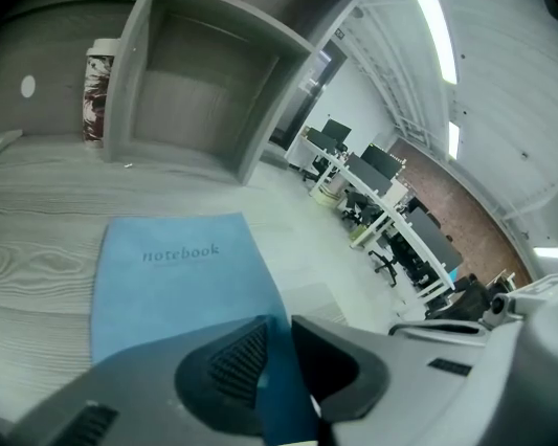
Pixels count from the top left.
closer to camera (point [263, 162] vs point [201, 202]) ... point [201, 202]
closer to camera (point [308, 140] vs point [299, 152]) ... point [308, 140]
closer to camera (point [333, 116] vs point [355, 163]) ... point [355, 163]
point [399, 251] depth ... 1.9m
